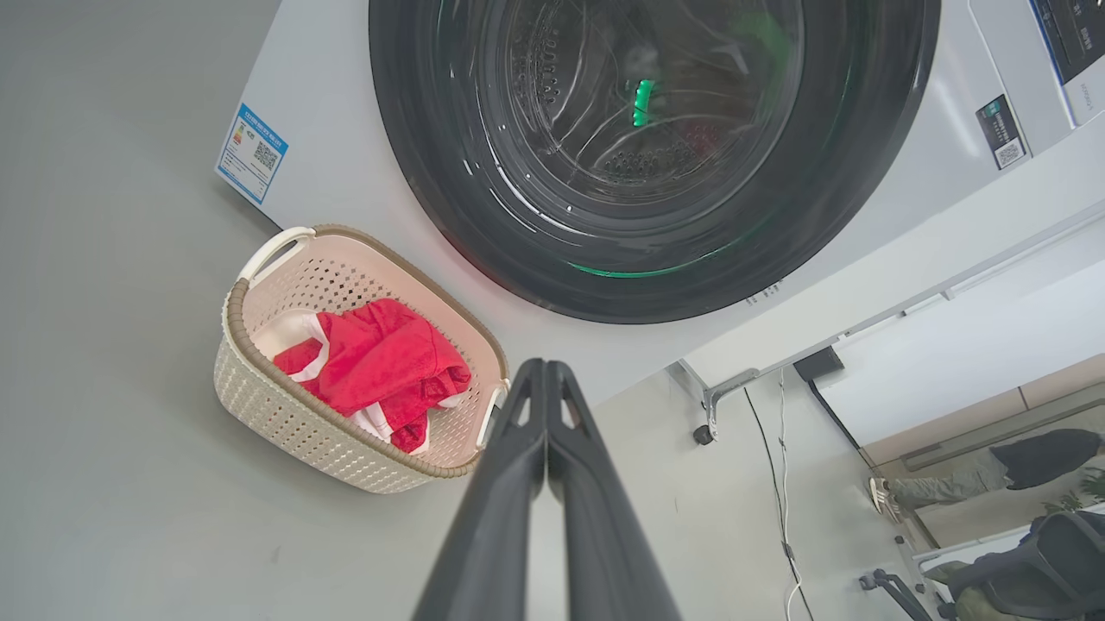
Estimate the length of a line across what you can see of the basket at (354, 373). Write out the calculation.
Physical span ≈ 23.0 cm
Endpoints: (299, 459), (420, 272)
Span in pixels = sqrt((420 - 299)^2 + (459 - 272)^2) = 223 px
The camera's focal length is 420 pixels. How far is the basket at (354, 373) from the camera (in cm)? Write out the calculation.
Distance = focal length * physical span / span in pixels = 420 * 23.0 / 223 = 43.3 cm
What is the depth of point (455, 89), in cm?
39.4
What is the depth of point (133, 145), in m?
0.416
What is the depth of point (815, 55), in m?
0.332
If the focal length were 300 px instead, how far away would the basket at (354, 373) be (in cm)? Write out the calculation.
Distance = focal length * physical span / span in pixels = 300 * 23.0 / 223 = 30.9 cm
